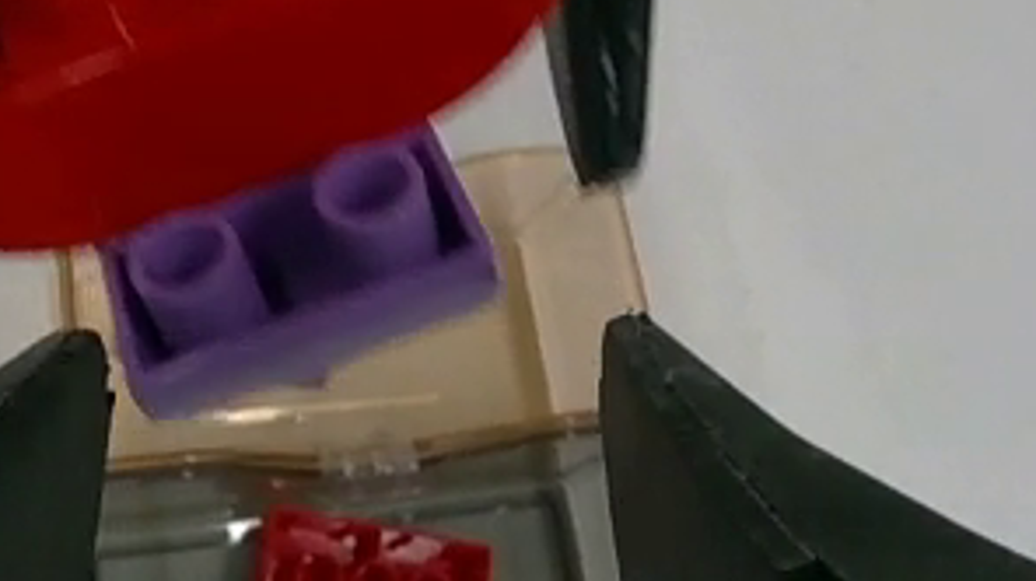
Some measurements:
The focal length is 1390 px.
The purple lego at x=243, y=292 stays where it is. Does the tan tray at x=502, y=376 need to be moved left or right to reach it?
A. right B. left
B
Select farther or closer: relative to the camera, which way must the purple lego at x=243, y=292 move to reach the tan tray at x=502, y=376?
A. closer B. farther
B
